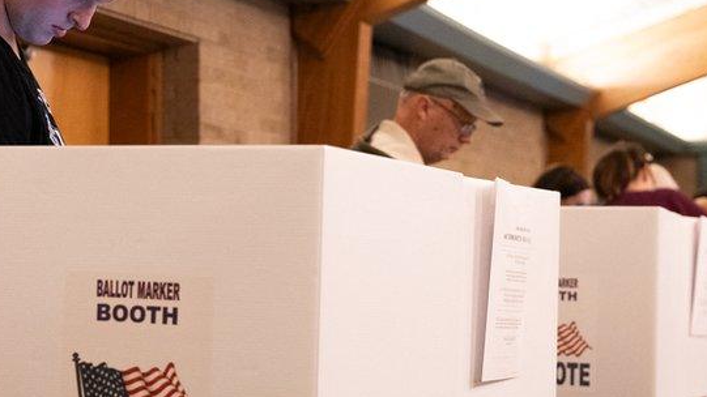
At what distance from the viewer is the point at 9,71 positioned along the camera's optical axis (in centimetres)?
140

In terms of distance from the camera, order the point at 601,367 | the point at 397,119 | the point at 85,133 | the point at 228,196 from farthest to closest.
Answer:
1. the point at 85,133
2. the point at 397,119
3. the point at 601,367
4. the point at 228,196

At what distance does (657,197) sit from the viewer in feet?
10.8

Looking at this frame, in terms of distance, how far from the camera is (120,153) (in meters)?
1.06

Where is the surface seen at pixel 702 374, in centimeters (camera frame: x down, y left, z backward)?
(34, -68, -258)

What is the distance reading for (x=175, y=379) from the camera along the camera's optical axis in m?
1.04

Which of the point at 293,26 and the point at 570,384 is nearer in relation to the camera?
the point at 570,384

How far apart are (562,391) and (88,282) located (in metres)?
1.22

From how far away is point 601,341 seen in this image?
209 centimetres

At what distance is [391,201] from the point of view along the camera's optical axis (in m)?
1.10

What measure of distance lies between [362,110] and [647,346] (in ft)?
12.0

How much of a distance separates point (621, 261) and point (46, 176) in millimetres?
1226

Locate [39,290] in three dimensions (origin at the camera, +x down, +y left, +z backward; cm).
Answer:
(8, 27, -110)

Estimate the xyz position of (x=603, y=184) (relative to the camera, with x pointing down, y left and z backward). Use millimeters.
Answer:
(-40, -731, -3840)

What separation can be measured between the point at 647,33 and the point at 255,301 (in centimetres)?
841

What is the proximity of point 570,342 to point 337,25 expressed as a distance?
12.1ft

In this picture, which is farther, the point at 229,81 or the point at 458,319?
the point at 229,81

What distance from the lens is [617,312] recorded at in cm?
209

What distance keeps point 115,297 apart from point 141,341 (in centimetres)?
4

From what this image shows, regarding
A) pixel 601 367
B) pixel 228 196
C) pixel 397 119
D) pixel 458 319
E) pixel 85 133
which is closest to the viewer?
pixel 228 196

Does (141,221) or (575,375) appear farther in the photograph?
(575,375)

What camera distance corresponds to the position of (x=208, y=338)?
102cm

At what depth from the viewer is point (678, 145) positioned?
496 inches
